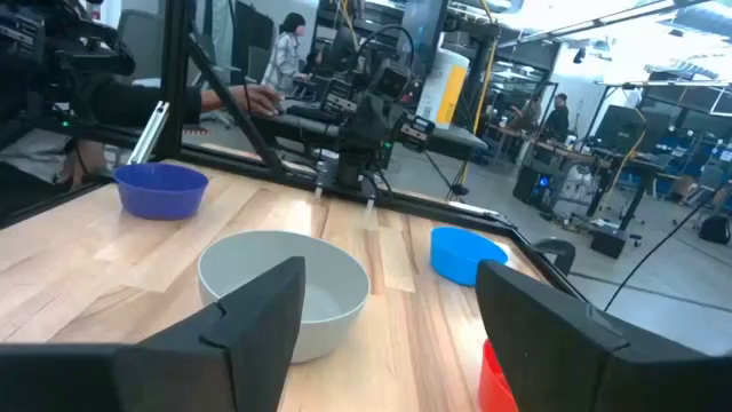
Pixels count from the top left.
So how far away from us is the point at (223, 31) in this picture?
382.9 centimetres
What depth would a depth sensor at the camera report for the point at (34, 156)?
72.7 centimetres
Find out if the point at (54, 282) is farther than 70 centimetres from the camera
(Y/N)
N
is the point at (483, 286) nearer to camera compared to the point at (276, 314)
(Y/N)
N
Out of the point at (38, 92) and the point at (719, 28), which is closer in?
the point at (38, 92)
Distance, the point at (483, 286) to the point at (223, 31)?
441.4 centimetres
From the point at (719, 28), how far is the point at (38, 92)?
569.8 centimetres
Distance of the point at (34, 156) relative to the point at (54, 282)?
56.3 centimetres
